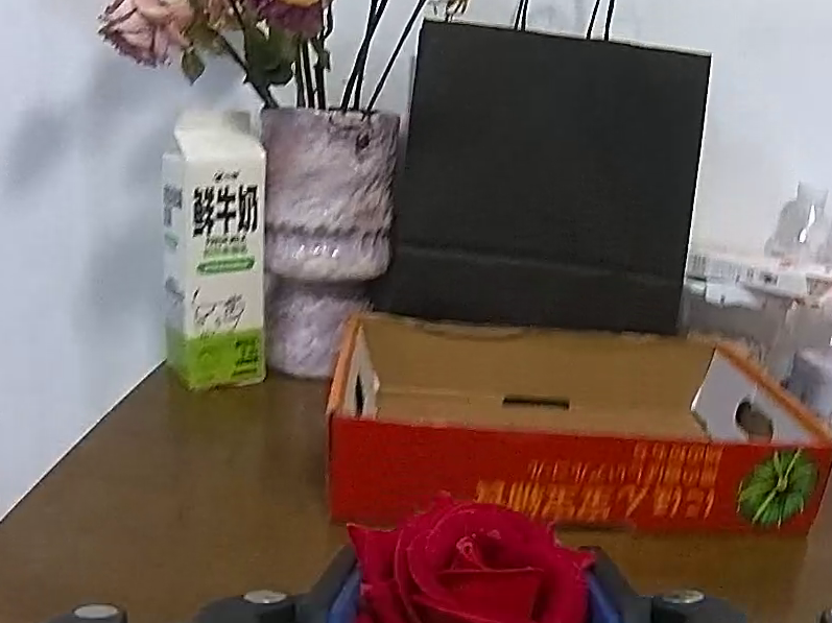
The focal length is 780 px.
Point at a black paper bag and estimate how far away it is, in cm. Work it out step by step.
Position in the image: (553, 177)
Edges: (398, 165), (693, 202)
Size in the image = √((693 - 398)² + (202 - 165)²) = 297 px
Real size ≈ 25.4 cm
Distance = focal length × real size / size in the image = 780 × 25.4 / 297 = 66.7 cm
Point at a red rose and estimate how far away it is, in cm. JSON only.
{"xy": [469, 616], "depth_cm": 12.0}
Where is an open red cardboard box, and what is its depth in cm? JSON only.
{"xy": [573, 475], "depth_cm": 46.0}
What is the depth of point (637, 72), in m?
0.61
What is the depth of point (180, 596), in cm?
37.1
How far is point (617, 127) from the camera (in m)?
0.63
